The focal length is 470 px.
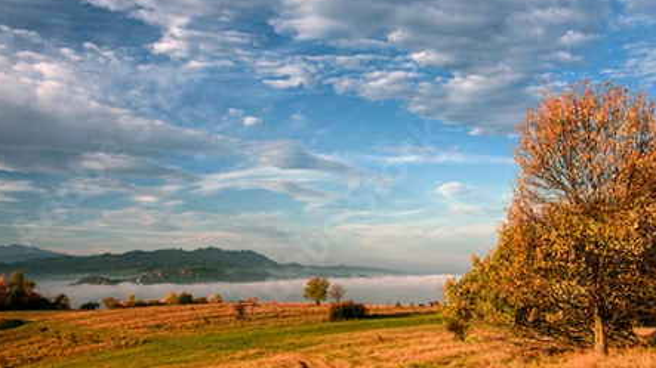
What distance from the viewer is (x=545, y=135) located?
22.0 metres

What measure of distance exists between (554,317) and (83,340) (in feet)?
189

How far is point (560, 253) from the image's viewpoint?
19.7 m

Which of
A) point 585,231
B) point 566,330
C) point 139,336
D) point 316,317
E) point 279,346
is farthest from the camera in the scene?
point 316,317

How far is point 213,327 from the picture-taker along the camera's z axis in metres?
69.8

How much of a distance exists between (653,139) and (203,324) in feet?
215

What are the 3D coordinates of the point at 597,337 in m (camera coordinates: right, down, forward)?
(12.67, 7.24, 20.98)

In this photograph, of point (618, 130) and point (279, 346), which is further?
point (279, 346)

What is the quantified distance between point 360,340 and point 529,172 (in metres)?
30.3

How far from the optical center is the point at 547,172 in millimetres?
21963

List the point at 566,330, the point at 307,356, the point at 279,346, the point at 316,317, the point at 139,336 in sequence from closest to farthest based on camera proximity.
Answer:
the point at 566,330 → the point at 307,356 → the point at 279,346 → the point at 139,336 → the point at 316,317

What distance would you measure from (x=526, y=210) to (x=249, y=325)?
185 ft

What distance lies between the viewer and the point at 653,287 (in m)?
19.8

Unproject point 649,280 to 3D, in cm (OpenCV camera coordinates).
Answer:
(1434, 430, 1972)

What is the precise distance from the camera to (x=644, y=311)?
67.5 feet

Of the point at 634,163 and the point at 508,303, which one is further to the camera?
the point at 508,303

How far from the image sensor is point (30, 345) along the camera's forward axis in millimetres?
59538

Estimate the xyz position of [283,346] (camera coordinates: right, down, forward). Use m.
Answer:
(-4.39, 16.54, 48.03)

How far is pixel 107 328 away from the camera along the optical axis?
69.7m

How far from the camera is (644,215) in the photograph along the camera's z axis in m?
19.0

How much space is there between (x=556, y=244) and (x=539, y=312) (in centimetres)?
475

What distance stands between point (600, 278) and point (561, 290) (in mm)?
1718

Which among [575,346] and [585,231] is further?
[575,346]
